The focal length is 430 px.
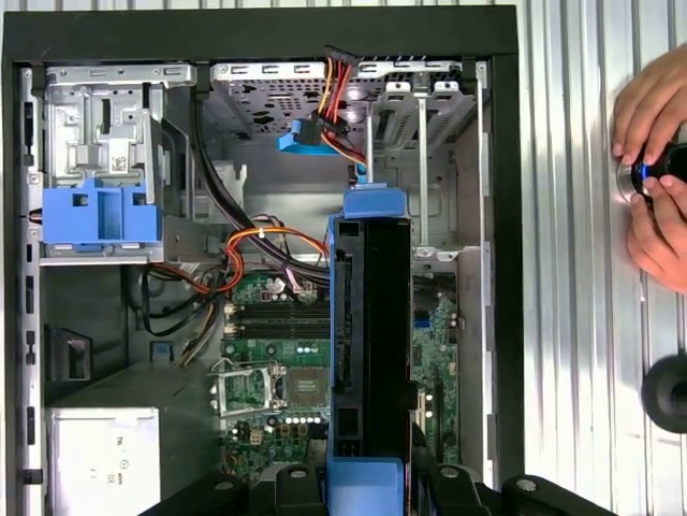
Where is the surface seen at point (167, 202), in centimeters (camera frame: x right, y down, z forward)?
(-13.0, -4.4, 31.2)

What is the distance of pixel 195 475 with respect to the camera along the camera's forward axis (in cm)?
37.6

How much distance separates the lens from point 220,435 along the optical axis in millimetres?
445

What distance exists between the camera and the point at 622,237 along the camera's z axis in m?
0.46

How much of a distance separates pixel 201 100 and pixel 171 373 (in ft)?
0.81

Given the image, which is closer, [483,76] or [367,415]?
[367,415]

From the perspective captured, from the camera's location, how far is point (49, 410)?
11.92 inches

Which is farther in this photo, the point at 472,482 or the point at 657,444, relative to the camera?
the point at 657,444

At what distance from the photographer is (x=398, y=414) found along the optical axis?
0.13 meters

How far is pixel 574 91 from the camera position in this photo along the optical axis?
46.4cm

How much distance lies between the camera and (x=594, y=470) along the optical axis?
46.1cm

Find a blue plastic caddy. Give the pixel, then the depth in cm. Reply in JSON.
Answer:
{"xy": [102, 210], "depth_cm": 29.6}

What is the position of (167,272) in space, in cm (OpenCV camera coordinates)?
(-18.2, 1.0, 43.9)

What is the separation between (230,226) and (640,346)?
46.0 cm

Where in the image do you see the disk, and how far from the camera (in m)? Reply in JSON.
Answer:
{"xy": [370, 324], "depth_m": 0.129}

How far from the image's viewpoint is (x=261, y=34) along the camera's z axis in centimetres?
29.1

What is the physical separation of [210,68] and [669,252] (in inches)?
18.06

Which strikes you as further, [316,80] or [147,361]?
[147,361]

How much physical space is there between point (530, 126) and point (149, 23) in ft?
1.26
